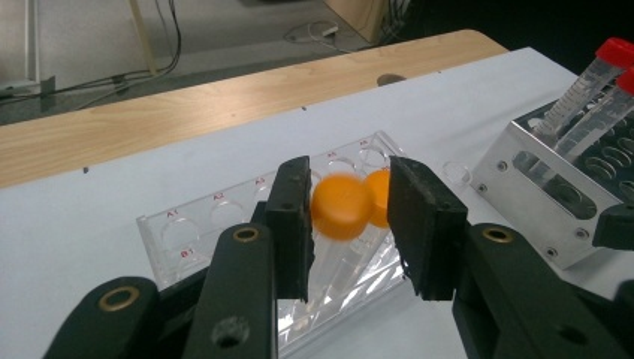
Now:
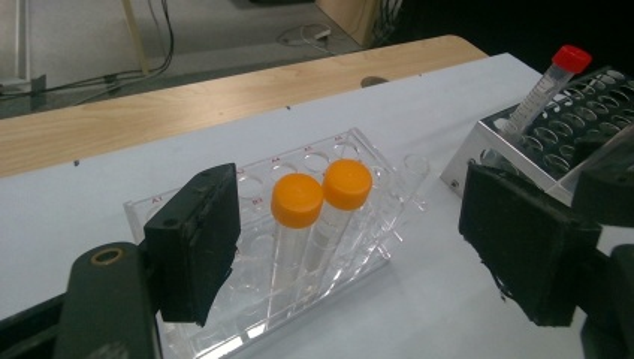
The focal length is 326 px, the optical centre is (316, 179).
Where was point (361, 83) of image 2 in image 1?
[377, 81]
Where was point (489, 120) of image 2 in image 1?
[522, 120]
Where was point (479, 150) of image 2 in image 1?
[510, 152]
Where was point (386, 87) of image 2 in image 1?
[404, 85]
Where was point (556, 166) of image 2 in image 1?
[600, 170]
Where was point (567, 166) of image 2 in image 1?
[612, 170]
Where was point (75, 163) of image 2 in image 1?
[84, 170]
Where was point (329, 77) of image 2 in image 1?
[344, 75]
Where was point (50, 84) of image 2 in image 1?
[59, 85]
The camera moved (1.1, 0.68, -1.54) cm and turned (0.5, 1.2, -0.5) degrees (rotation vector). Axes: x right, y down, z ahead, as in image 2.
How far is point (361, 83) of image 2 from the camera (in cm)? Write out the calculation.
Match in image 1: (377, 81)
Lens distortion: small
Without the rotation = (377, 81) rotated by (-0.5, -1.2, 0.5) degrees = (371, 85)
Disparity in x = 371 - 361 = 10 px
Pixels from centre = 371 - 316 = 55 px
Depth = (focal length * move right - pixels from centre * move ahead) / disparity = (326 * 1.1 - 55 * (-1.54)) / 10 = (358.6 - (-84.7)) / 10 = 443.3 / 10 = 44.3 cm
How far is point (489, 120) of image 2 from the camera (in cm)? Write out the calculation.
Match in image 1: (522, 120)
Lens distortion: small
Without the rotation = (522, 120) rotated by (-0.5, -1.2, 0.5) degrees = (513, 125)
Disparity in x = 513 - 489 = 24 px
Pixels from centre = 513 - 316 = 197 px
Depth = (focal length * move right - pixels from centre * move ahead) / disparity = (326 * 1.1 - 197 * (-1.54)) / 24 = (358.6 - (-303.38)) / 24 = 661.98 / 24 = 27.6 cm
